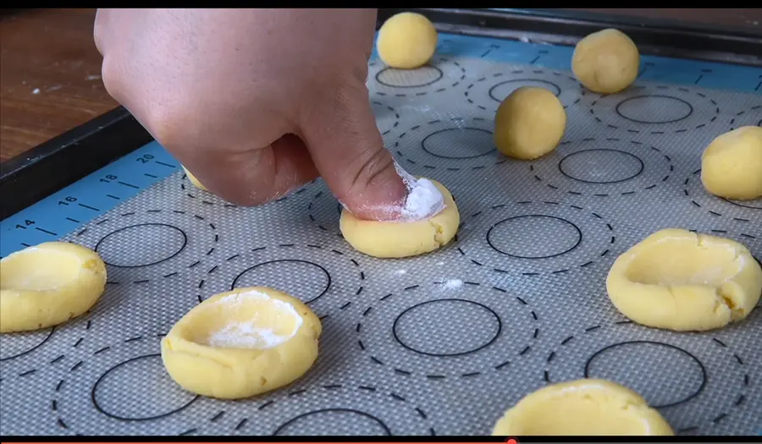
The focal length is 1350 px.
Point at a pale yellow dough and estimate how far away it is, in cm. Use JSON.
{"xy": [582, 413], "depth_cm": 37.0}
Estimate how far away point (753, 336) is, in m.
0.404
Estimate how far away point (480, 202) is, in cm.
49.1
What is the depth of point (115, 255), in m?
0.467
